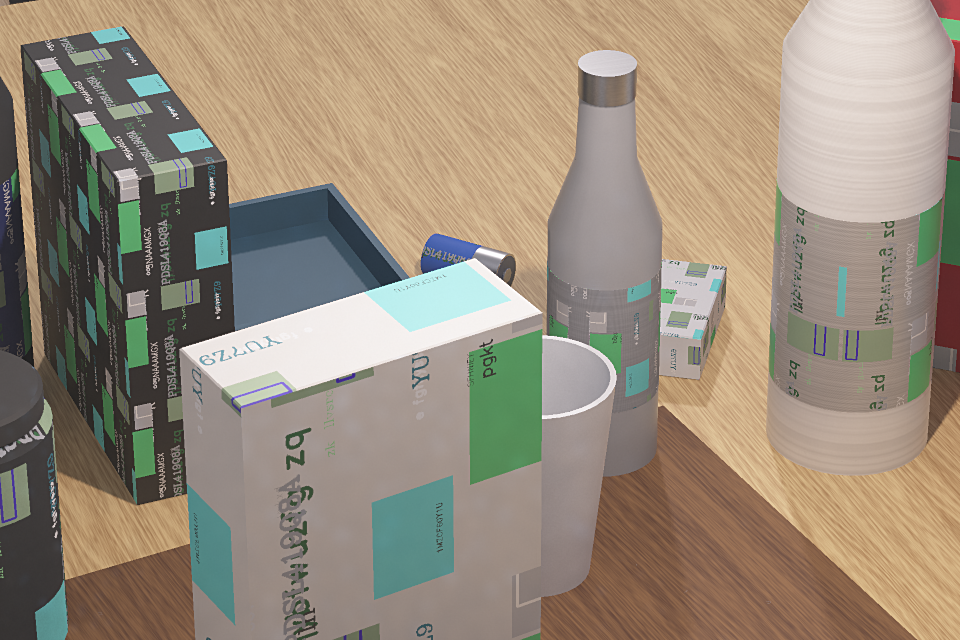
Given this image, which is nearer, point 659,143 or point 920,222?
point 920,222

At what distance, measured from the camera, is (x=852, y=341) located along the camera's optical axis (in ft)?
6.08

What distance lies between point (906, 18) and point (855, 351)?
18.5 cm

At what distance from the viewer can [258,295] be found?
2.06 m

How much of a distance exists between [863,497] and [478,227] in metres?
0.36

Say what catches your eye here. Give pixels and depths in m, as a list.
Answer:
- box [124, 244]: 1.794 m

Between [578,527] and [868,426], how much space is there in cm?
19.3

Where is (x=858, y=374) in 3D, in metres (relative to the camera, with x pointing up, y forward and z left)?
(-0.029, 1.864, -0.199)

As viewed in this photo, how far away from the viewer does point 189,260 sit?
5.951 feet

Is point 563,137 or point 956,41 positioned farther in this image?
point 563,137

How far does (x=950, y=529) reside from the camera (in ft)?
6.08

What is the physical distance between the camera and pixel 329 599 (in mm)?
1610

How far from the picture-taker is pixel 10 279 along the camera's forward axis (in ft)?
6.22

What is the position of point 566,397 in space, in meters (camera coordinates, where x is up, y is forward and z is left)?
(-0.039, 1.803, -0.044)

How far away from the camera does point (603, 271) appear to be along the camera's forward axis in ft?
6.00

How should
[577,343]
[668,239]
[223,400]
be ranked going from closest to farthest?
[223,400] < [577,343] < [668,239]

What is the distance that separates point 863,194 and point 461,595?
32.1 cm

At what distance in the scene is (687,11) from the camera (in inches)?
93.97
